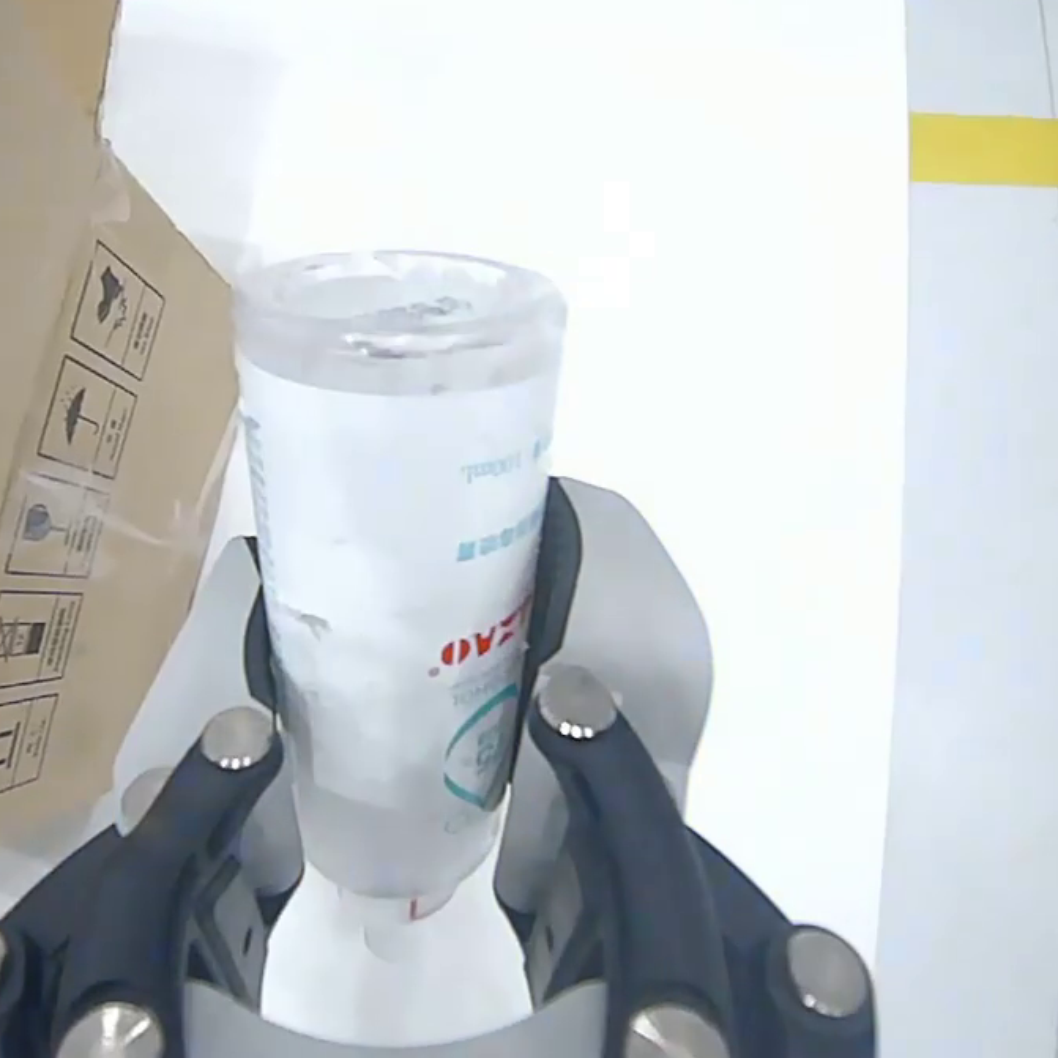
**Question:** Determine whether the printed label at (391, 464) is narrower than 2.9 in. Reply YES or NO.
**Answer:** YES.

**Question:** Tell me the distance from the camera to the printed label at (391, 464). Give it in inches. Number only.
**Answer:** 3.3

